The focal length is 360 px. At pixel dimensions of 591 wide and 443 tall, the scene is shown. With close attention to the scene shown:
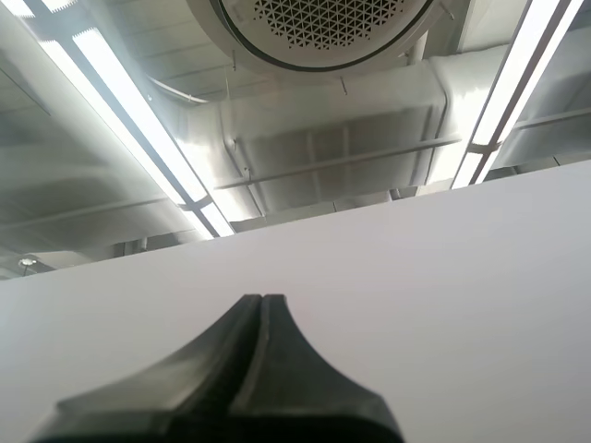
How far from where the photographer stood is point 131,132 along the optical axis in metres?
1.697

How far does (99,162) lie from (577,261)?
2379 mm

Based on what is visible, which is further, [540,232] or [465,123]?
[465,123]

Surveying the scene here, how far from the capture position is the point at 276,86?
2.236 meters

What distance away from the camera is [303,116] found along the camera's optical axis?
6.916ft

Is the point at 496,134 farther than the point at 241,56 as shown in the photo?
Yes

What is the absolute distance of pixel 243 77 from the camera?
220.4 centimetres

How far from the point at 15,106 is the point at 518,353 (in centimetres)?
227.1

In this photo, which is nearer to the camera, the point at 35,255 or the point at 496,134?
the point at 496,134

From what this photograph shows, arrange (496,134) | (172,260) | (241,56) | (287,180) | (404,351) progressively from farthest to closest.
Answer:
(287,180) > (496,134) > (241,56) > (172,260) > (404,351)

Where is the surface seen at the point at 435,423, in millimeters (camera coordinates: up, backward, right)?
(-230, -403, 151)

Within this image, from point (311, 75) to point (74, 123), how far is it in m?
1.311

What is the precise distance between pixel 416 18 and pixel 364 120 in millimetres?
819

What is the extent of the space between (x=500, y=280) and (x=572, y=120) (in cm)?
263.0

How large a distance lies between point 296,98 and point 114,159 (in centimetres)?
116.3

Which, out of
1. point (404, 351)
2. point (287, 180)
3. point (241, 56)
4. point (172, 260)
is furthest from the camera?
point (287, 180)

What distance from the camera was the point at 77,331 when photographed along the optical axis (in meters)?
0.488

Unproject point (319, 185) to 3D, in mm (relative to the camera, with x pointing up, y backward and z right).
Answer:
(267, -2711, 134)

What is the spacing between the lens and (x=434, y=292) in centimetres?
47.2

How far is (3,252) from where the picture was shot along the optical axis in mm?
3004

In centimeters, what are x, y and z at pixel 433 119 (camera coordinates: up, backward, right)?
(62.7, -221.8, 81.5)

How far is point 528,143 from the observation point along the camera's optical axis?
8.544 feet

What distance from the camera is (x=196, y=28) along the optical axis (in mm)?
1893
